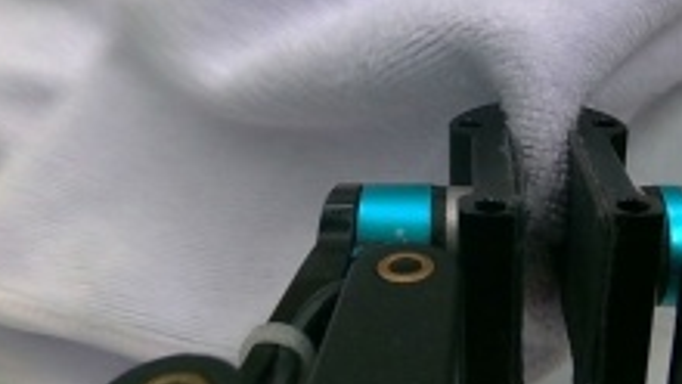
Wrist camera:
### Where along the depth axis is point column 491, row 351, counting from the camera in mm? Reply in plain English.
Somewhere near 82 mm.

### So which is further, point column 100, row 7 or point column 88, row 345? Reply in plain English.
It's point column 100, row 7.

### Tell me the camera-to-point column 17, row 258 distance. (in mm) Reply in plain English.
Close to 200 mm.

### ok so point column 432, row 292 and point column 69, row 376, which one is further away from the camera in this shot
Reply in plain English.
My answer is point column 69, row 376.

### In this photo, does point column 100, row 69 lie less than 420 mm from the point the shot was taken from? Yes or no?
Yes

